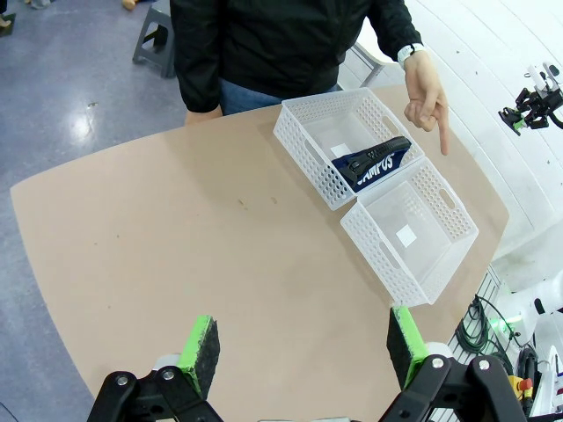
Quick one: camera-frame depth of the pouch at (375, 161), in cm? 54.6 cm
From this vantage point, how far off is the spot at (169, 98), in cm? 170.7 cm
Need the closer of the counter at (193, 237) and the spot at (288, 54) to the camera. the counter at (193, 237)
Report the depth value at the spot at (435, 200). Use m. 0.665 m
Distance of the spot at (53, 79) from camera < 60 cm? no
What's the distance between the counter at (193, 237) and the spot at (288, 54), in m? 0.403 m
